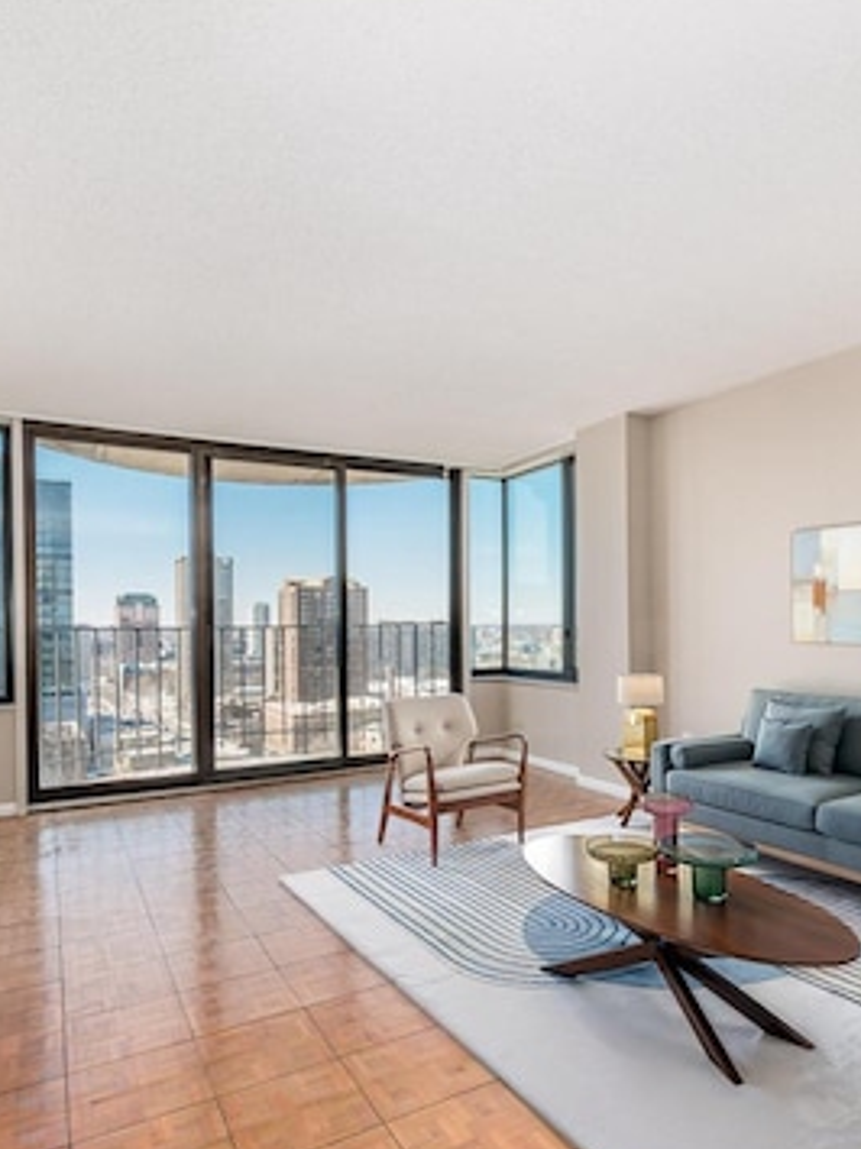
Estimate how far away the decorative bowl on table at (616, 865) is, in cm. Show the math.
Endpoints: (586, 853), (656, 853)
Real size: about 24.7 cm
Apparent size = 656 - 586 = 70 px
Focal length: about 780 px
Depth = focal length * real size / apparent size = 780 * 24.7 / 70 = 275.2 cm
